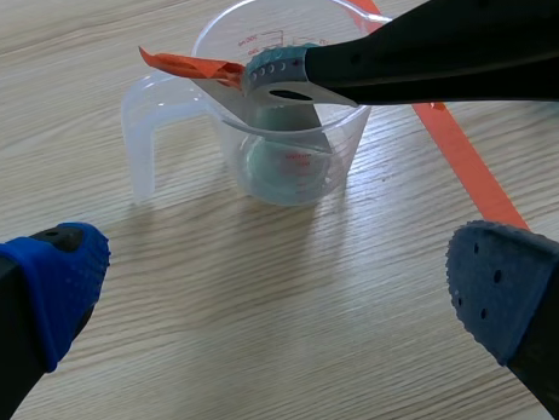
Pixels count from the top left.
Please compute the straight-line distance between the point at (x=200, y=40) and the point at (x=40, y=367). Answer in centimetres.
19 centimeters
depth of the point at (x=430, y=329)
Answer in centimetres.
25 centimeters
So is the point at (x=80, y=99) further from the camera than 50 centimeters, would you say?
no
